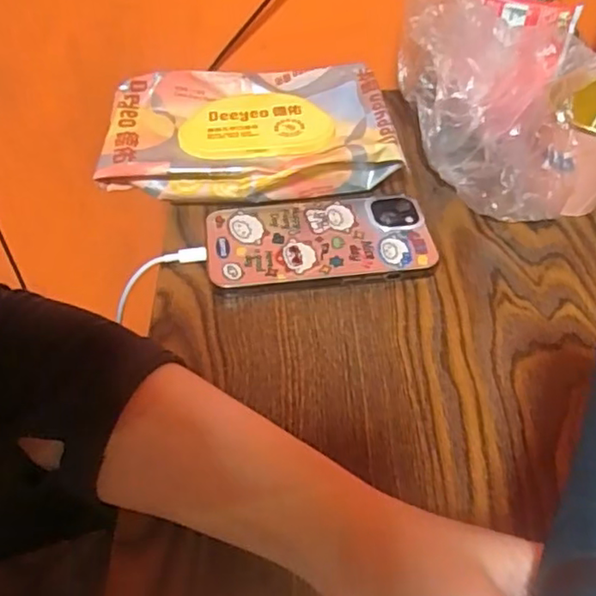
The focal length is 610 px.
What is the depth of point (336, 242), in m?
0.408
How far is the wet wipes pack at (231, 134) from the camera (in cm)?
46.4
